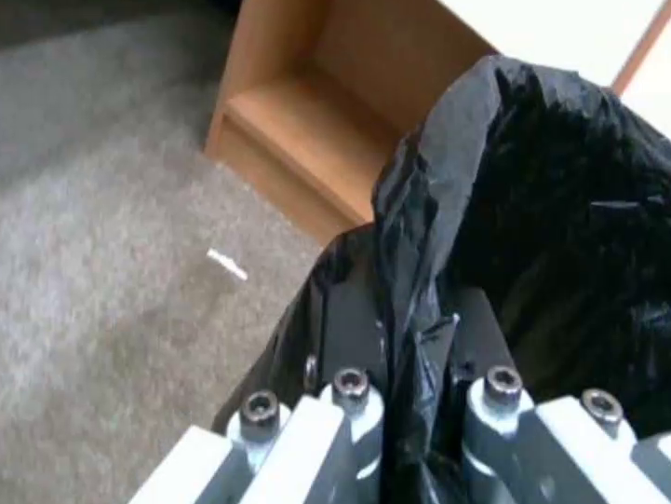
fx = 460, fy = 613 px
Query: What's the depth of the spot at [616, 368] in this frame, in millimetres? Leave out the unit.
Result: 207
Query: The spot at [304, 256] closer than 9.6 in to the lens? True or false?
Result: False.
